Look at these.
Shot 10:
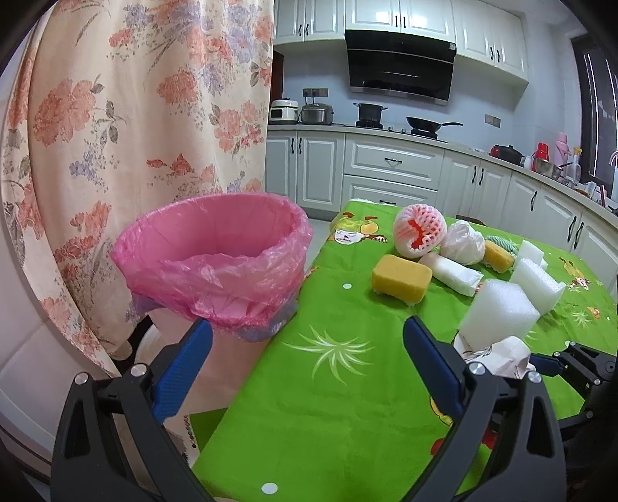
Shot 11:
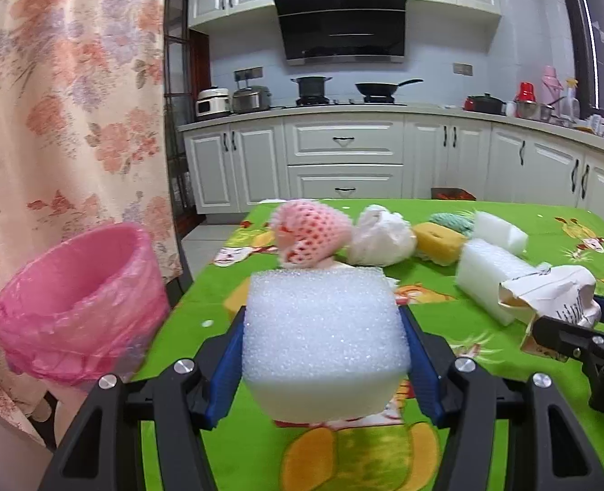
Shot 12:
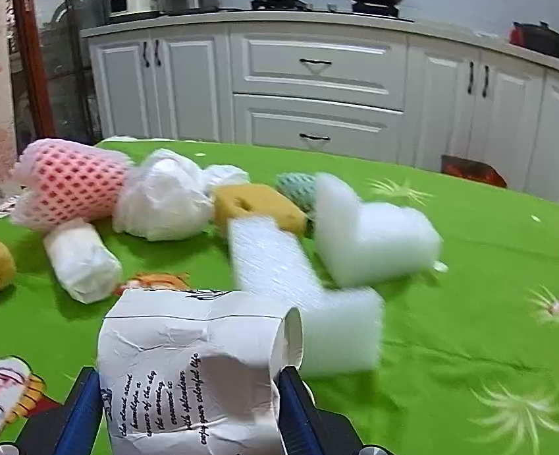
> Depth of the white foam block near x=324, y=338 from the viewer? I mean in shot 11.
Around 9.5 centimetres
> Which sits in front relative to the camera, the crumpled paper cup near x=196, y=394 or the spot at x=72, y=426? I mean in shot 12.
The spot at x=72, y=426
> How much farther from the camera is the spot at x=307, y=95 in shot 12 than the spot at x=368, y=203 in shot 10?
108.8 centimetres
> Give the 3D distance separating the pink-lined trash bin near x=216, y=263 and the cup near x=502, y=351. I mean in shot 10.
Around 24.0 centimetres
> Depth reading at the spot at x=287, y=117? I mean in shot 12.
Around 171.8 centimetres
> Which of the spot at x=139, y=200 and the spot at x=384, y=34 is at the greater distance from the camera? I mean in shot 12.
The spot at x=384, y=34
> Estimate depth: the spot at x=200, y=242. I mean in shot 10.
Around 37.3 centimetres
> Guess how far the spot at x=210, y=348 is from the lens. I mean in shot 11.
Around 8.7 centimetres
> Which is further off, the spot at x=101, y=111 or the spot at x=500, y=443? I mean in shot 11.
The spot at x=101, y=111
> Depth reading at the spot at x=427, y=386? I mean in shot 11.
Around 7.2 centimetres
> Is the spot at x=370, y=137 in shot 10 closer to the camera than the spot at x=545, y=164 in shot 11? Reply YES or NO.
NO
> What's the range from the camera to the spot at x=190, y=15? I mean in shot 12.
Around 158.7 centimetres
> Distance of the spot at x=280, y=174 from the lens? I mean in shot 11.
Around 179.6 centimetres
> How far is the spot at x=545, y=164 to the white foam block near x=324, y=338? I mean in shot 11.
Around 134.6 centimetres
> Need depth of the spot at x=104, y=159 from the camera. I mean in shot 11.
Around 45.4 centimetres
